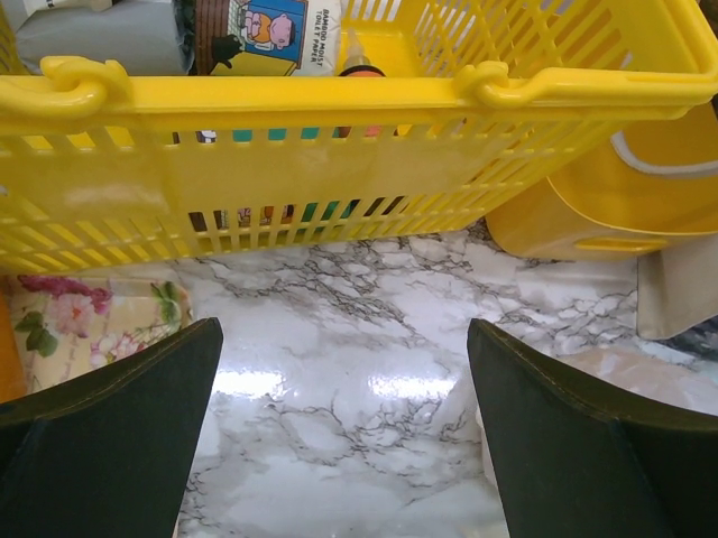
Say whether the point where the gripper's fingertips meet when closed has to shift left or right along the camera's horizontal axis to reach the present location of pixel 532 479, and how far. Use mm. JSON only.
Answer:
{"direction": "right", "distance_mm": 44}

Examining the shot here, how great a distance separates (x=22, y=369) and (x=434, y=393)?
314 mm

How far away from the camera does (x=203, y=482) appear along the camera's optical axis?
31.7cm

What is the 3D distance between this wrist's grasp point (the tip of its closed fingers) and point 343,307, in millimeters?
237

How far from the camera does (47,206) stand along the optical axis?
0.23 meters

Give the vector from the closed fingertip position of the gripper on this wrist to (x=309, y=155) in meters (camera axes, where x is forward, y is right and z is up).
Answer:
(0.076, -0.021, 0.080)

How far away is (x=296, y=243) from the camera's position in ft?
1.23

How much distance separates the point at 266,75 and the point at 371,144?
0.593 ft

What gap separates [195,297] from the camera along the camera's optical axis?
359 mm

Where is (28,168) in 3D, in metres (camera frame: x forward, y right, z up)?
(0.189, -0.145, 0.046)

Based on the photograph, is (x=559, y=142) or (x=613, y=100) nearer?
(x=613, y=100)

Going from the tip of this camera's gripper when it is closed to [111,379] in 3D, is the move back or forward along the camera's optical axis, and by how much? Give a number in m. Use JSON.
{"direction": "back", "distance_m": 0.057}

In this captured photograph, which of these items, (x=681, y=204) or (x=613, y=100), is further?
(x=681, y=204)

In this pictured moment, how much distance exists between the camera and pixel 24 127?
143 millimetres

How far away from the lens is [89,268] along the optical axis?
33.6cm

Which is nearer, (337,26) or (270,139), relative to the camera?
(270,139)

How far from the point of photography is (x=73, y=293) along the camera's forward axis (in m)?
0.34

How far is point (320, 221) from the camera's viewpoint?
331 mm

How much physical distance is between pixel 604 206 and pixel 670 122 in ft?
0.33

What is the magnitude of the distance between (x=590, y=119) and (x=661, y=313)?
1.027 ft

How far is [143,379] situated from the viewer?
0.10m

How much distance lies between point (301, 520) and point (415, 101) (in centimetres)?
30.0

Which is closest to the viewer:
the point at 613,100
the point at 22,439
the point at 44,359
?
the point at 22,439

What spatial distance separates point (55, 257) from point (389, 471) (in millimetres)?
292

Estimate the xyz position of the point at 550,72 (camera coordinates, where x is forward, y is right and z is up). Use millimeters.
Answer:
(185, 80, 86)

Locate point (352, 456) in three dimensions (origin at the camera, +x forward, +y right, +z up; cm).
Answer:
(34.7, -0.7, -14.5)

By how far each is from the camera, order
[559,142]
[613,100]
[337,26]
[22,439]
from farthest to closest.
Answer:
[337,26]
[559,142]
[613,100]
[22,439]
